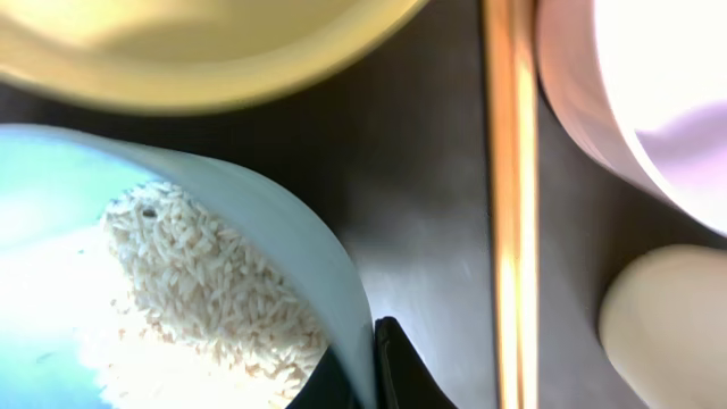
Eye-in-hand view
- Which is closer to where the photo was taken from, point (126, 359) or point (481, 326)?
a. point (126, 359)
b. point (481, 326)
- a
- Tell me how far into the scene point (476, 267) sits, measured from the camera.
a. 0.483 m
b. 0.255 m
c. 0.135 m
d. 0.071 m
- c
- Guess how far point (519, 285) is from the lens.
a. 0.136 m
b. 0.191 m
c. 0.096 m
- a
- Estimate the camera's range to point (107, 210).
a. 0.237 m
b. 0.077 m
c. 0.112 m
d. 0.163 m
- c
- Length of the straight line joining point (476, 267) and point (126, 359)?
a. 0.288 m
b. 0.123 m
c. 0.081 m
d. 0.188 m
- b
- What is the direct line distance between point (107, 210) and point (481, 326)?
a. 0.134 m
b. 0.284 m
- a
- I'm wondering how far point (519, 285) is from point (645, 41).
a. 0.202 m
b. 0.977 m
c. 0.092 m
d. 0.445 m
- c
